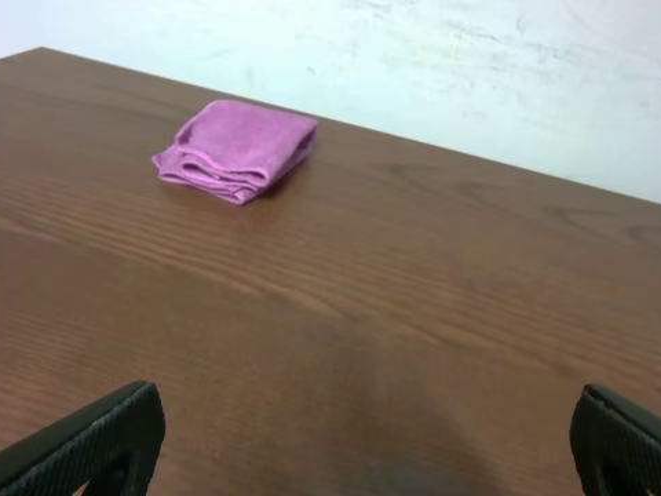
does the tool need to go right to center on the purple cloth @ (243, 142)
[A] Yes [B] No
B
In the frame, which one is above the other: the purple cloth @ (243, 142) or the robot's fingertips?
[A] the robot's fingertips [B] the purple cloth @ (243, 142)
B
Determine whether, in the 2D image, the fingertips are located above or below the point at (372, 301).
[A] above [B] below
B
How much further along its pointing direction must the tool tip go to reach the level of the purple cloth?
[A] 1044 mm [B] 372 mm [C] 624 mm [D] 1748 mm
B
